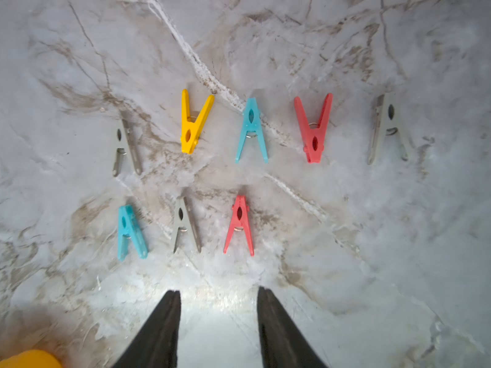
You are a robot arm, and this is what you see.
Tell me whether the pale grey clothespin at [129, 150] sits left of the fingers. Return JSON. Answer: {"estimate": true}
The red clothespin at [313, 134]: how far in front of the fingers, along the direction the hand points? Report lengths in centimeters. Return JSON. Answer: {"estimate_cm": 11.4}
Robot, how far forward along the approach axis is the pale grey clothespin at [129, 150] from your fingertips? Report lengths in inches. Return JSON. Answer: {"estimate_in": 5.3}
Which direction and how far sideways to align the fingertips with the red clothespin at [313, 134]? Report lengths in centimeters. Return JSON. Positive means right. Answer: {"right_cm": 7.9}
